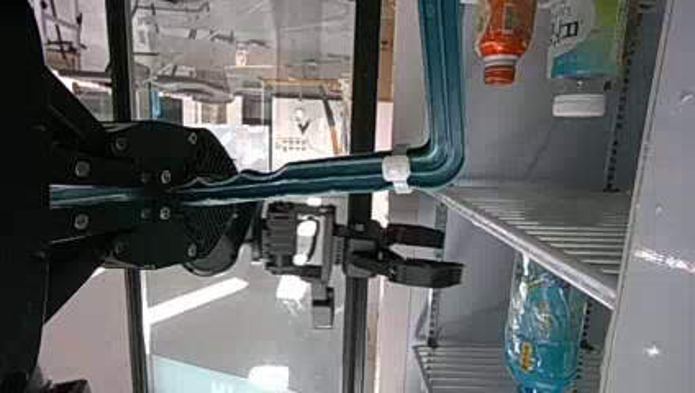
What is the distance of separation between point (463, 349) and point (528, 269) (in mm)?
349

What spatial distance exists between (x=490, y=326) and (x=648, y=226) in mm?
603

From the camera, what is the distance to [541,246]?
0.234 meters

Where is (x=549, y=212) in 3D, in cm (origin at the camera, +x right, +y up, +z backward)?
(21.6, -1.8, -37.8)

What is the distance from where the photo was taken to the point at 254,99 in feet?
2.234

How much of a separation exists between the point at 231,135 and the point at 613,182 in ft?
2.236

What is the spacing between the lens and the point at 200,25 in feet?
2.224

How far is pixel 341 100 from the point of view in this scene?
2.110 ft

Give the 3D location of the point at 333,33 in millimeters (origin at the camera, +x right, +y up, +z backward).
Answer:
(-25, 287, -628)

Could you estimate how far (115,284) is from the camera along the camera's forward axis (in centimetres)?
177.8

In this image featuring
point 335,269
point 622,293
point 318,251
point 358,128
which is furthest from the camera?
point 335,269

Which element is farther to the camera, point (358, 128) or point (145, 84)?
point (145, 84)

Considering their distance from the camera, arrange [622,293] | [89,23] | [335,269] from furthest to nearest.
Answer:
[89,23] > [335,269] > [622,293]

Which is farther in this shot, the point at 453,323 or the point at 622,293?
the point at 453,323

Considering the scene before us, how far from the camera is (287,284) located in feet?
2.318

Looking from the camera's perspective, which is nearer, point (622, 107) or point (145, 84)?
point (622, 107)

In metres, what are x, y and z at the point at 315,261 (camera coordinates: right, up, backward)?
(-0.044, -0.092, -0.493)

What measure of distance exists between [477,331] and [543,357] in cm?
31.0

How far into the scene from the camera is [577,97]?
30.7 cm

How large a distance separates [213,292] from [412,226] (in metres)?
0.483

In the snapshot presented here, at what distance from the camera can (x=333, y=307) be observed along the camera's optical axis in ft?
1.675

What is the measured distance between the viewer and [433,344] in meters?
0.621

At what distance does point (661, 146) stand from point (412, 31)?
518mm
